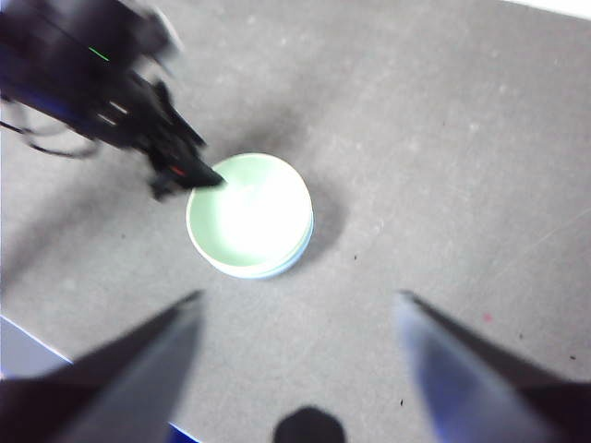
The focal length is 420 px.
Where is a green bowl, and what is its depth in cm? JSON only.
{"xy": [249, 223], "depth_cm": 51.6}
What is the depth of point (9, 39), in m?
0.284
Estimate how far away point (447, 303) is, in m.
0.467
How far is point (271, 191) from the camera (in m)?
0.509
